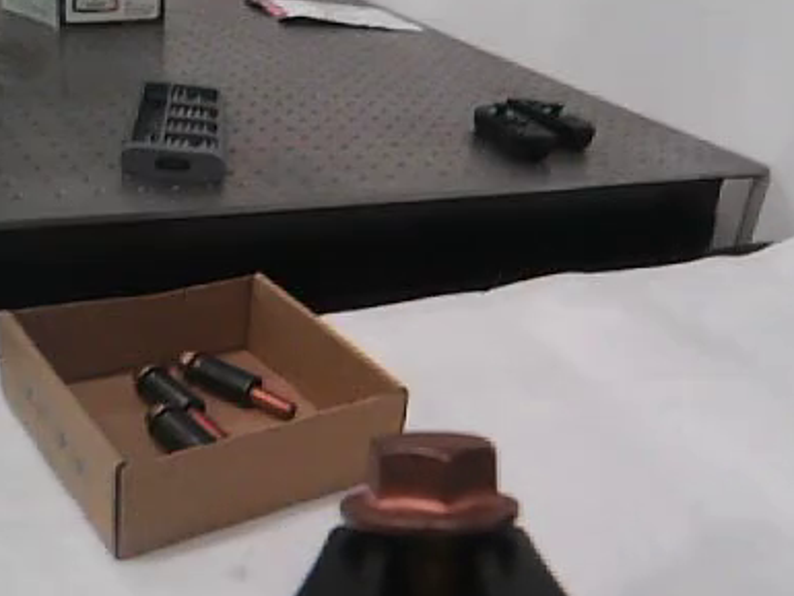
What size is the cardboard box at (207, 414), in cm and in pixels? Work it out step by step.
True span: about 16.9 cm
Endpoints: (34, 439), (400, 387)
Span in pixels = sqrt((400 - 34)^2 + (439 - 387)^2) = 370 px
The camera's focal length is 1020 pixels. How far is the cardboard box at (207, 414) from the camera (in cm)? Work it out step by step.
Depth = focal length * true span / span in pixels = 1020 * 16.9 / 370 = 46.6 cm
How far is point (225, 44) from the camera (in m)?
1.062
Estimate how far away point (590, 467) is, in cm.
54.0
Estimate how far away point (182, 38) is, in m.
1.046
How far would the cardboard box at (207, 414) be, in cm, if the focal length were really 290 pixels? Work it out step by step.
Depth = focal length * true span / span in pixels = 290 * 16.9 / 370 = 13.2 cm
